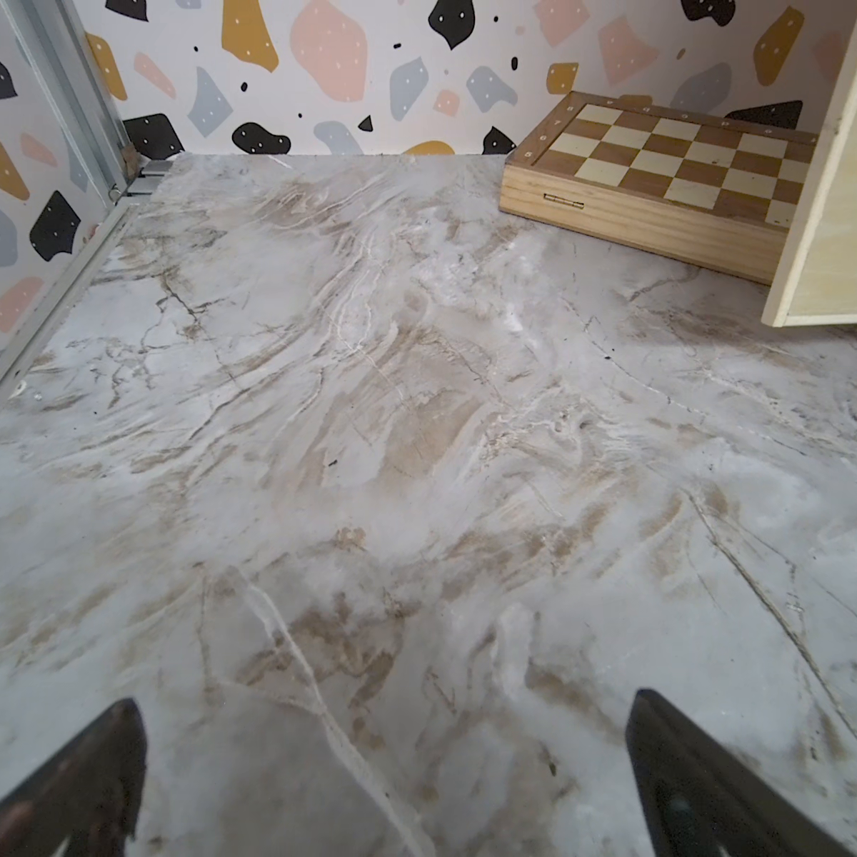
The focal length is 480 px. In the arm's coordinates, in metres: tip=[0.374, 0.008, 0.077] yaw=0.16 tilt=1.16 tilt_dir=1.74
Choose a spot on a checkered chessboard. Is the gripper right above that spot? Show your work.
Checkered chessboard: at (723, 168)
Where the gripper would land: (399, 770)
Gap right in the image: about 0.199 m
Gap up in the image: about 0.278 m
Image right, in the arm's axes = (cos(yaw), sin(yaw)) = (cos(0.16), sin(0.16)) = (0.987, 0.159)
Image up, in the arm's axes = (-sin(yaw), cos(yaw)) = (-0.159, 0.987)
Move = gap right * image right + gap up * image up = 0.199 * (0.987, 0.159) + 0.278 * (-0.159, 0.987) = (0.152, 0.306) m
Goal = tip + move = (0.374, 0.008) + (0.152, 0.306) = (0.526, 0.314) m
Length of the move = sqrt(0.152^2 + 0.306^2) = 0.342 m
Lined up (within 0.02 m)? 0.342 >= 0.02, so no
